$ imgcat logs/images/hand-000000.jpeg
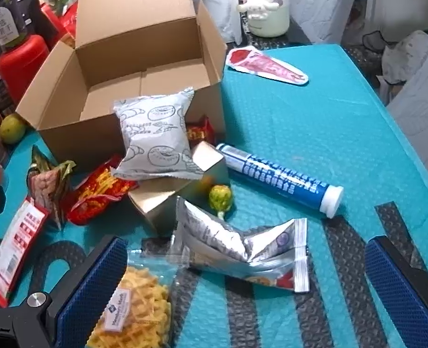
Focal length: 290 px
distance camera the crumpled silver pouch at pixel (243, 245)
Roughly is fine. ~22cm
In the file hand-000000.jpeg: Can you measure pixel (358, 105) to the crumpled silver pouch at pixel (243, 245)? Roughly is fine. ~28cm
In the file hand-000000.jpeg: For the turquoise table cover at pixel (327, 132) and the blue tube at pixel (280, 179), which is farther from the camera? the turquoise table cover
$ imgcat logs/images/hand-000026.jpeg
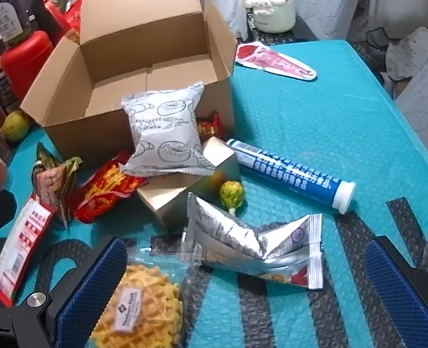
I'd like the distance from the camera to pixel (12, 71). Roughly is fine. ~37cm
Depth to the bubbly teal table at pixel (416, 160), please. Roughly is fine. ~28cm
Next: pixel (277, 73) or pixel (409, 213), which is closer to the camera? pixel (409, 213)
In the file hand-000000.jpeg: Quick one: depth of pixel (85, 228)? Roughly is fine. ~31cm
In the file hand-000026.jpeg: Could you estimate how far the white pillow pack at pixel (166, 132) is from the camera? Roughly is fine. ~25cm
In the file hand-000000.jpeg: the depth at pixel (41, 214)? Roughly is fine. ~29cm
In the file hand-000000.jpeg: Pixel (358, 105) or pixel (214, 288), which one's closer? pixel (214, 288)
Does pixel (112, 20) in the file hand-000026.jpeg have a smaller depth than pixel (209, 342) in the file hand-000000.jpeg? no
